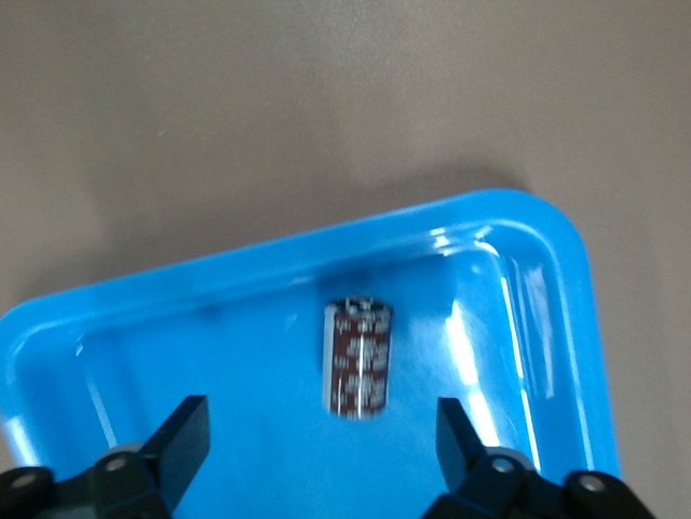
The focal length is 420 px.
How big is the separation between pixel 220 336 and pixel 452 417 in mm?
120

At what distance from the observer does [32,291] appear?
210mm

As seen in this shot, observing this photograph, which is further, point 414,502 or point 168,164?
point 414,502

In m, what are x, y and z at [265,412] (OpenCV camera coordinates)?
(-0.042, 0.075, 0.211)

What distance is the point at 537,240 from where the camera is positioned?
6.24 inches

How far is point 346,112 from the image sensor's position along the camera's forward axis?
185mm

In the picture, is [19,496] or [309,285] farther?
[309,285]

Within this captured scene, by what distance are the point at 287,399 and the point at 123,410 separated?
3.42 inches

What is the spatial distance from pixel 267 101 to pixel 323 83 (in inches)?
1.03

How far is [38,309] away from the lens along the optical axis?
0.17m

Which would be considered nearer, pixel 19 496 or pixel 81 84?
pixel 19 496

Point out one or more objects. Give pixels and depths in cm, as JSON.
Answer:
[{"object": "tray floor", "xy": [216, 357], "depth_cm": 20.7}, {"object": "dark brown capacitor", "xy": [358, 357], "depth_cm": 17.3}]

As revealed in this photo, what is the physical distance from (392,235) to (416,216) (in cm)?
1.1

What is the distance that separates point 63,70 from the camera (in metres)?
0.19

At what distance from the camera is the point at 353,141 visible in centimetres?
18.7

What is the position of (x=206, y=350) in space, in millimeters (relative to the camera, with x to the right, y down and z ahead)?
(-70, 43, 207)

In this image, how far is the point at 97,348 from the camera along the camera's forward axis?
210mm

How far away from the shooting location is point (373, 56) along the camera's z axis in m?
0.18
